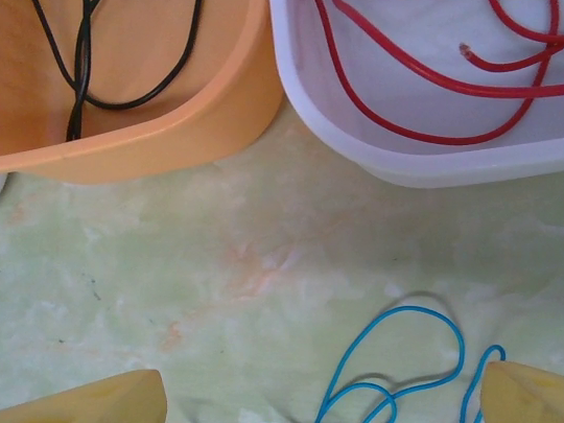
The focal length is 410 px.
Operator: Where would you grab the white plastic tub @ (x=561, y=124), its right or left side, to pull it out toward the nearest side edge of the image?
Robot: right
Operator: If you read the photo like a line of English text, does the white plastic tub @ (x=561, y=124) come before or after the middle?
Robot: after
